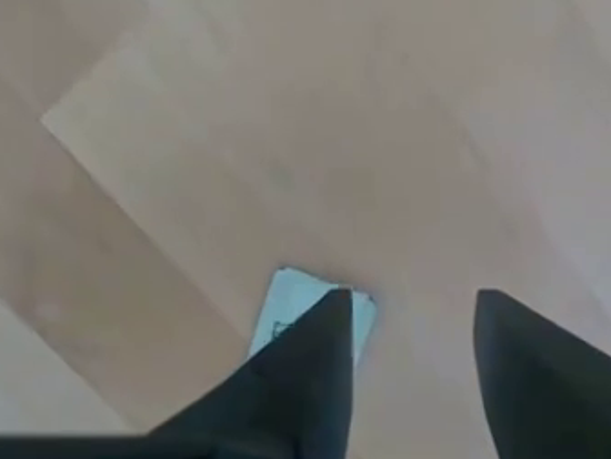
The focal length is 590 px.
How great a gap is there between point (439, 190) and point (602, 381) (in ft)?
0.386

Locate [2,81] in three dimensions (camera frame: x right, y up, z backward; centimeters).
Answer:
(-8.7, 4.3, -17.6)

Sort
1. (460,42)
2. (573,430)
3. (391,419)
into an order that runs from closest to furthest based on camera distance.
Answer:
(573,430) < (460,42) < (391,419)

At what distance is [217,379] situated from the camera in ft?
0.626

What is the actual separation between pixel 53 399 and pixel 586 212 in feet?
0.587

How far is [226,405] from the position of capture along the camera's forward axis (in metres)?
0.066

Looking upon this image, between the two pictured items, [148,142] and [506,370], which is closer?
[506,370]

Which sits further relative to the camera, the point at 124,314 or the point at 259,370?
the point at 124,314

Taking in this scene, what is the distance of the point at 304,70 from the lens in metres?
0.174

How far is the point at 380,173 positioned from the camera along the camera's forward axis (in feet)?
0.587

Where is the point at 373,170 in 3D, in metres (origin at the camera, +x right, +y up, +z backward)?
(0.021, 0.018, -0.179)

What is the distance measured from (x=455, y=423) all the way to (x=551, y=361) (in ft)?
0.431

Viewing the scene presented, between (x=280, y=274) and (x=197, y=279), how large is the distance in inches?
1.01

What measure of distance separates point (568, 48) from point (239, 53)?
0.098 meters

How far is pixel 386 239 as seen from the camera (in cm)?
18.2

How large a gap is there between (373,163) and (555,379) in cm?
11.7

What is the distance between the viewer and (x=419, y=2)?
6.70 inches

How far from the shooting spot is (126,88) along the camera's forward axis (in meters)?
0.176

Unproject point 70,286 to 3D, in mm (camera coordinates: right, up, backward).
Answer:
(-72, -18, -186)

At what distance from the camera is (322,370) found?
0.079 meters

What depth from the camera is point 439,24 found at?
0.171 meters

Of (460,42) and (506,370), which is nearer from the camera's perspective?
(506,370)

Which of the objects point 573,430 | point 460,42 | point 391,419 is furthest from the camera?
point 391,419
